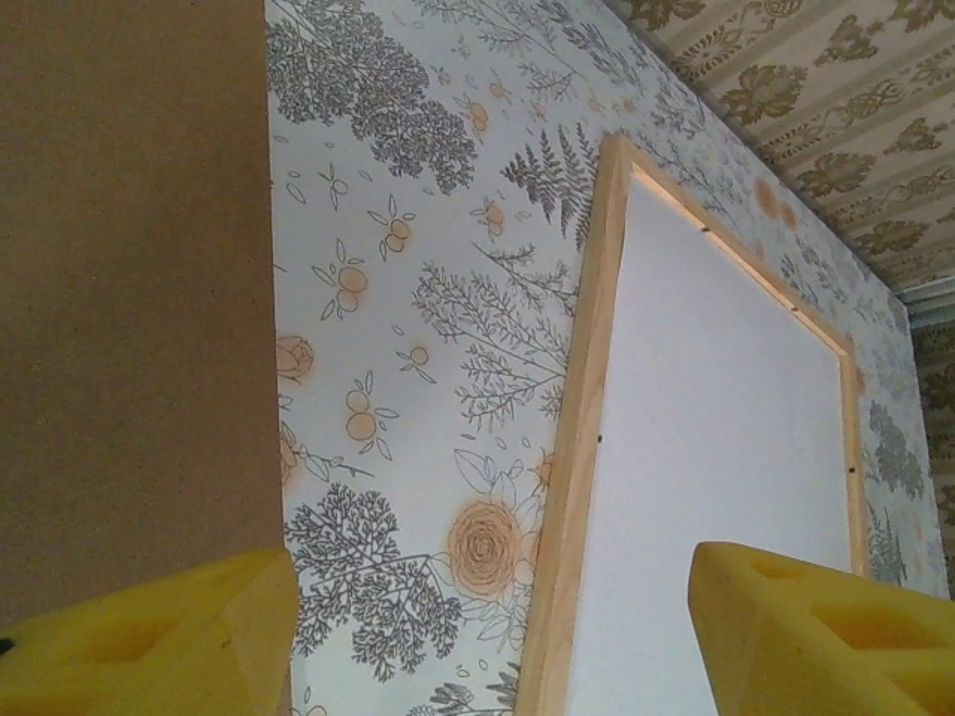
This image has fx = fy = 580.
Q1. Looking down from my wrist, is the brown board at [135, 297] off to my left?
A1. yes

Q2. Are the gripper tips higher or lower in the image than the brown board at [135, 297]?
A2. lower

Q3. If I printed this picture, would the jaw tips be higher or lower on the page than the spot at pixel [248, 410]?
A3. lower

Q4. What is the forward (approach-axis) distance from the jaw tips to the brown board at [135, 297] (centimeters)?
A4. 10.9

